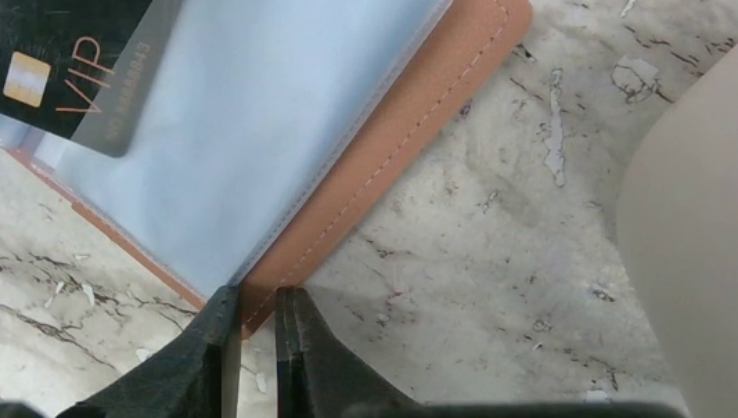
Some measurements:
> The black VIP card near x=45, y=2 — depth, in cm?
Around 12.2 centimeters.
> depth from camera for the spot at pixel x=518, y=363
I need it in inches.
Around 5.7 inches.
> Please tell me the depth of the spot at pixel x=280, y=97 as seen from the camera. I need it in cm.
Around 12.7 centimeters.
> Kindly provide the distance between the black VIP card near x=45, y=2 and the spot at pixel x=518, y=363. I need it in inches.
Around 5.3 inches.
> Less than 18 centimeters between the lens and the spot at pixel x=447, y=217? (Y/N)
Y.
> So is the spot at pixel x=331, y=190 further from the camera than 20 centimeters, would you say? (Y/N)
N.
